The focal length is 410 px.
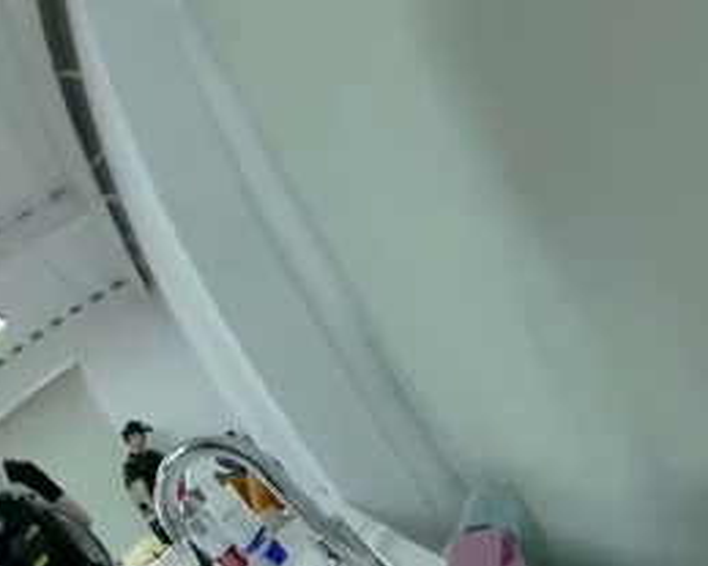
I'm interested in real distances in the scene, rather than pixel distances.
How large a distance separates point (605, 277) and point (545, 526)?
45.0 cm

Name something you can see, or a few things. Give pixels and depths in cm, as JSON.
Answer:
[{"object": "tap", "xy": [359, 556], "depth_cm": 37.2}]

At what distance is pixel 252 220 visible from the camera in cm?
73.9

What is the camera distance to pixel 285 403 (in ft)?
2.190

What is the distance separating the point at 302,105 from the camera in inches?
22.88

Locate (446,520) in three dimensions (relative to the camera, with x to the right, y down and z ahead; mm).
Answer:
(149, 430, 658)

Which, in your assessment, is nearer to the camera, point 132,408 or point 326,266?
point 326,266

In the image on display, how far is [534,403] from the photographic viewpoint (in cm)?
41.2

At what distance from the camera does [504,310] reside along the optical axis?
0.398 meters

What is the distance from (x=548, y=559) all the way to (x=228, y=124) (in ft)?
3.116

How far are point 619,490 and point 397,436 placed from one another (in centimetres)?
40.9

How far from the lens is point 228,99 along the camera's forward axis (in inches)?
30.35

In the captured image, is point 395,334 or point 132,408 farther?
point 132,408

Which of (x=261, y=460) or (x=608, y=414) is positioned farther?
(x=261, y=460)

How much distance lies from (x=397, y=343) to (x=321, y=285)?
0.575 feet

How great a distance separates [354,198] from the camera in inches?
22.07

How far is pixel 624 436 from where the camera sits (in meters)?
0.312

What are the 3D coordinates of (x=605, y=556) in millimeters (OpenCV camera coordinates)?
(331, 377, 412)
